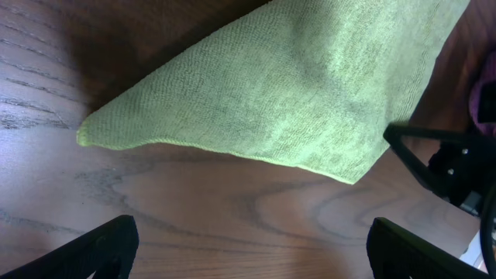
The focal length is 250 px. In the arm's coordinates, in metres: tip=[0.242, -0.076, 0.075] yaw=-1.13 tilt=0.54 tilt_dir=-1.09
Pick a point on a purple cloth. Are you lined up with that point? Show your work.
Purple cloth: pixel (474, 101)
Going straight down, the gripper lands at: (180, 144)
Gap right in the image: about 0.417 m
Gap up in the image: about -0.026 m, after correcting for the viewing angle (in raw pixels, the point is above the landing spot)
Image right, in the arm's axes = (cos(yaw), sin(yaw)) = (cos(-1.13), sin(-1.13)) = (0.427, -0.904)
Image up, in the arm's axes = (-sin(yaw), cos(yaw)) = (0.904, 0.427)
Move = gap right * image right + gap up * image up = 0.417 * (0.427, -0.904) + (-0.026) * (0.904, 0.427) = (0.155, -0.388) m
Target = tip + move = (0.242, -0.076) + (0.155, -0.388) = (0.397, -0.464) m
Length of the move = sqrt(0.155^2 + (-0.388)^2) = 0.418 m
Lined up (within 0.02 m)? 0.418 >= 0.02, so no
